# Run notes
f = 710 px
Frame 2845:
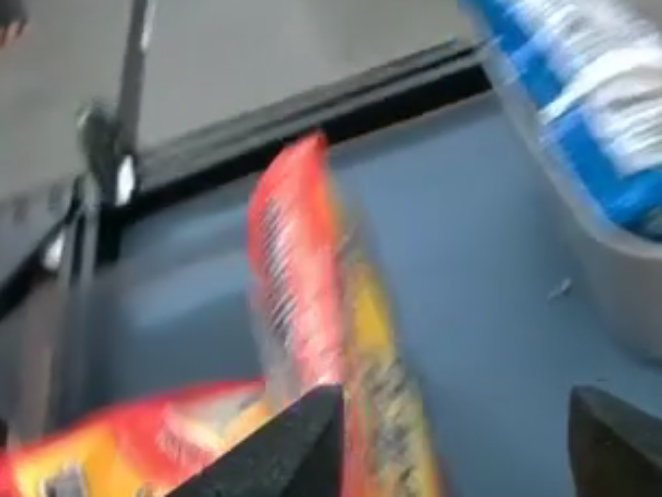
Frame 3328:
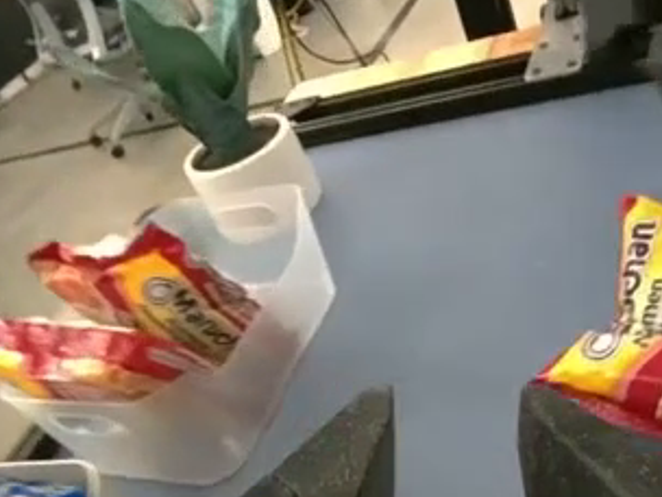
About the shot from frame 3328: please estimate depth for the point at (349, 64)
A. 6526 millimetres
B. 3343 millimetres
B
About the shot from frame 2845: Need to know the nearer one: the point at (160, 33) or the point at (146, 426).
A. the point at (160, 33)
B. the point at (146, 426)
B
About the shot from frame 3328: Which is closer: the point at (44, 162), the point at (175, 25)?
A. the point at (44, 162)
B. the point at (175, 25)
B
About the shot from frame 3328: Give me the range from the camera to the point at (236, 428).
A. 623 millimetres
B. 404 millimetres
B
